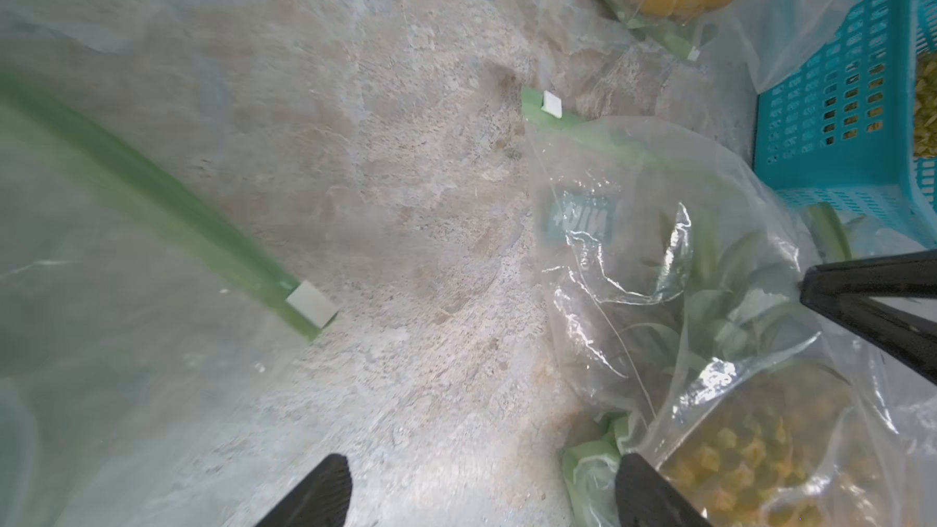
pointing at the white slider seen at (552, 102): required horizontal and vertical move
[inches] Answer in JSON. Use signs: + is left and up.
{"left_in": -1.5, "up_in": 3.0}
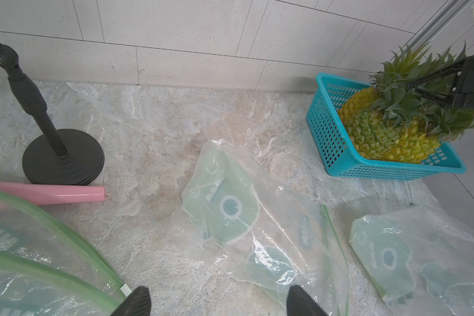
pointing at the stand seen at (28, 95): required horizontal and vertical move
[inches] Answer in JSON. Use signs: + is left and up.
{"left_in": 8.7, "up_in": 2.3}
